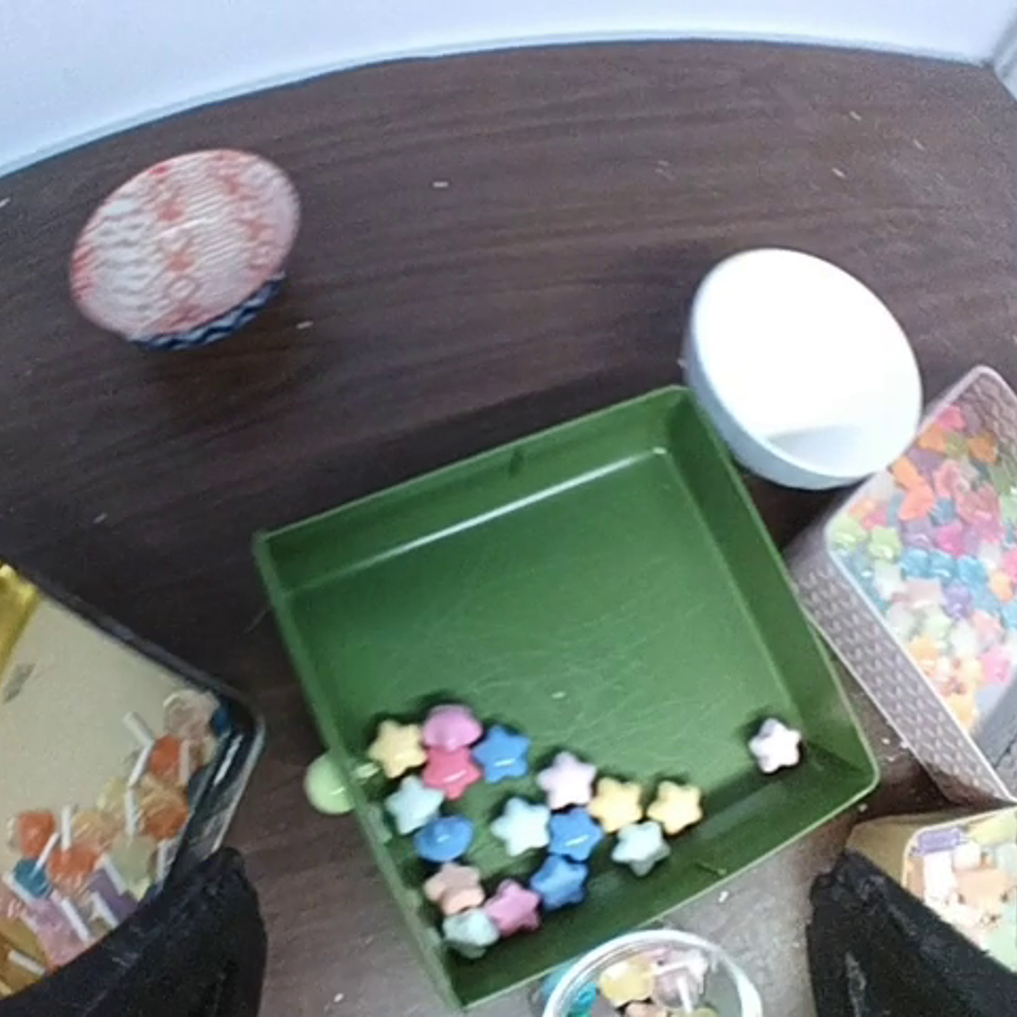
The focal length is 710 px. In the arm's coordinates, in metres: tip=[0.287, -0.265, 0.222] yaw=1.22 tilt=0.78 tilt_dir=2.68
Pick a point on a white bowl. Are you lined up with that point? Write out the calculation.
White bowl: at (799, 361)
Spot straight below the gripper: (481, 820)
Offset right in the image: about 0.160 m
Offset up in the image: about 0.223 m
Image right, in the arm's axes = (cos(yaw), sin(yaw)) = (cos(1.22), sin(1.22)) = (0.344, 0.939)
Image up, in the arm's axes = (-sin(yaw), cos(yaw)) = (-0.939, 0.344)
Move = offset right * image right + offset up * image up = 0.160 * (0.344, 0.939) + 0.223 * (-0.939, 0.344) = (-0.154, 0.227) m
Target = tip + move = (0.287, -0.265) + (-0.154, 0.227) = (0.133, -0.038) m
Distance to move = sqrt((-0.154)^2 + 0.227^2) = 0.274 m
Lined up (within 0.02 m)? 0.274 >= 0.02, so no
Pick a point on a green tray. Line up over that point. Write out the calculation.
Green tray: at (579, 583)
Spot straight below the gripper: (481, 820)
Offset right in the image: about 0.043 m
Offset up in the image: about 0.105 m
Image right, in the arm's axes = (cos(yaw), sin(yaw)) = (cos(1.22), sin(1.22)) = (0.344, 0.939)
Image up, in the arm's axes = (-sin(yaw), cos(yaw)) = (-0.939, 0.344)
Move = offset right * image right + offset up * image up = 0.043 * (0.344, 0.939) + 0.105 * (-0.939, 0.344) = (-0.084, 0.076) m
Target = tip + move = (0.287, -0.265) + (-0.084, 0.076) = (0.203, -0.189) m
Distance to move = sqrt((-0.084)^2 + 0.076^2) = 0.113 m
Lined up before moving (within 0.02 m)? 0.113 >= 0.02, so no
